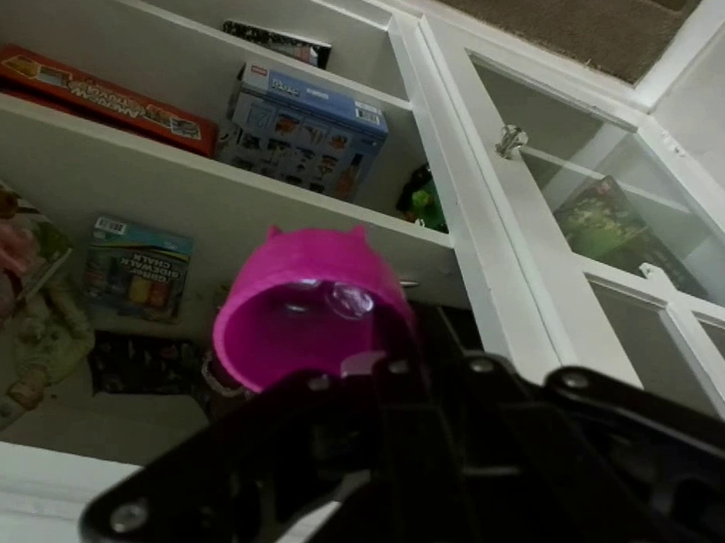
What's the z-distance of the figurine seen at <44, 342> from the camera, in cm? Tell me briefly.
The figurine seen at <44, 342> has a depth from the camera of 55.6 cm.
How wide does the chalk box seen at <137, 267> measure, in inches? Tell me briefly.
The chalk box seen at <137, 267> is approximately 3.7 in in width.
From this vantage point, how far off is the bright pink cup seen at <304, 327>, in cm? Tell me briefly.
The bright pink cup seen at <304, 327> sits 19.4 cm from the camera.
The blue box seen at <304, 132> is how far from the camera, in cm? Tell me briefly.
The camera sees the blue box seen at <304, 132> at a depth of 72.6 cm.
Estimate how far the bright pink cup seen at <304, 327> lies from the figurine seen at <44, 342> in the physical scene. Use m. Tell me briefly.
The figurine seen at <44, 342> and the bright pink cup seen at <304, 327> are 0.447 m apart.
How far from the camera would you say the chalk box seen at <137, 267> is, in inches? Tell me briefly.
Looking through the camera, the chalk box seen at <137, 267> is about 20.9 in away.
